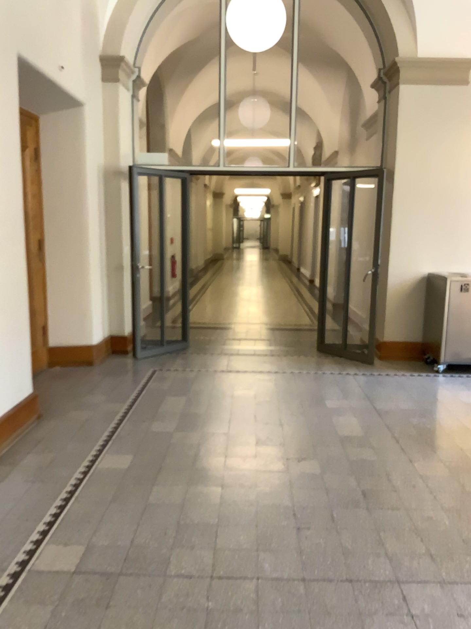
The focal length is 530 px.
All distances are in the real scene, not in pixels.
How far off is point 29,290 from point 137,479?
2257 mm

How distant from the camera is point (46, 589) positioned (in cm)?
218

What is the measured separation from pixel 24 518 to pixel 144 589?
34.0 inches

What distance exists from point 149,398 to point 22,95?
2.69m

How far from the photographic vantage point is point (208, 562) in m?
2.37

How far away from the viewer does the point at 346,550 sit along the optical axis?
2455 mm

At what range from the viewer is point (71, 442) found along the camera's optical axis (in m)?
3.65

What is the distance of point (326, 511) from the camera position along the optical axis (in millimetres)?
2801

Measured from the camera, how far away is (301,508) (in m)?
2.82

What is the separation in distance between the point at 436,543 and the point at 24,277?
3158 millimetres

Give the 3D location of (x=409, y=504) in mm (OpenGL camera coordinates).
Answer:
(959, -1072, -2887)

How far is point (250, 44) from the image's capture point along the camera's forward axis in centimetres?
426

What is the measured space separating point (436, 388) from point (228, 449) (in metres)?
2.31

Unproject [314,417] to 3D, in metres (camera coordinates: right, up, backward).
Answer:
(0.63, -0.87, -4.17)

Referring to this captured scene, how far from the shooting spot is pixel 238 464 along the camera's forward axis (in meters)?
3.35

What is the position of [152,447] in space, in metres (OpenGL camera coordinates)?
(-0.56, -0.95, -3.60)

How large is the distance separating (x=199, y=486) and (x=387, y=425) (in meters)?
1.68

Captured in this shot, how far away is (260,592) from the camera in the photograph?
2.18 meters
